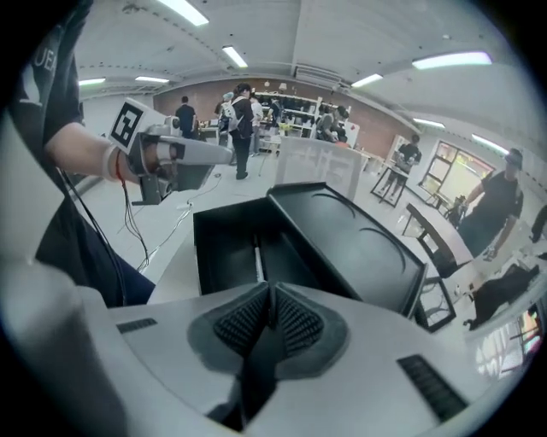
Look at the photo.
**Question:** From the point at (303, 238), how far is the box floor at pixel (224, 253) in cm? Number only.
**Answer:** 13

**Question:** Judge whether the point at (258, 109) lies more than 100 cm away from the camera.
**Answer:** Yes

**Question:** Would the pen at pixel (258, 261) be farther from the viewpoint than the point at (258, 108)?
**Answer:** No

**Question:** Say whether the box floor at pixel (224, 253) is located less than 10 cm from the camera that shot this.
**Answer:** No

